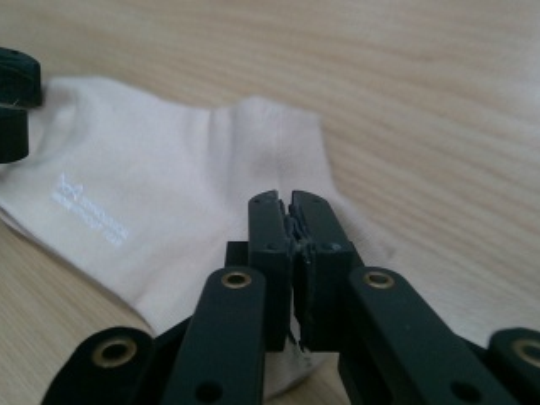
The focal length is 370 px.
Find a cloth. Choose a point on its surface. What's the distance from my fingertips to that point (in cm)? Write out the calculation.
Where the fingertips would meet: at (284, 223), depth ≈ 11.2 cm
Cloth: at (139, 178), depth ≈ 13.7 cm
Forward = object depth − fingertip depth = 13.7 − 11.2 = 2.5 cm
Right of the fingertips ≈ -5.2 cm
Down from the fingertips ≈ -1.6 cm
Total distance = √(forward² + right² + down²) = √(2.5² + (-5.2)² + (-1.6)²) = 6.0 cm
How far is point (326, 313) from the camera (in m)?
0.08
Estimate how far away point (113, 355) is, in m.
0.06
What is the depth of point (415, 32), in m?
0.17
